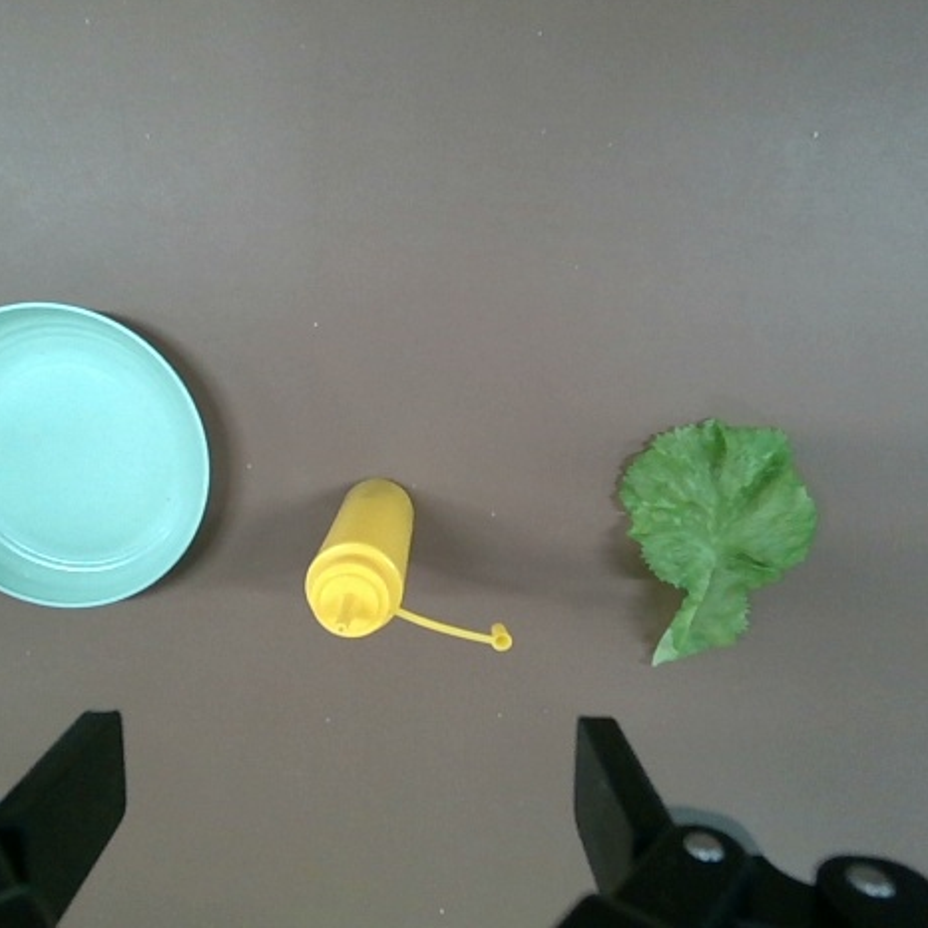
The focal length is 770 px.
(1) Where should a highlight box go to cover the lettuce leaf, right or left?
(A) right
(B) left
Solution: (A) right
(2) With a left-right mirroring error, which side of the gripper would the lettuce leaf show up on in the camera image, right or left?
(A) left
(B) right
Solution: (A) left
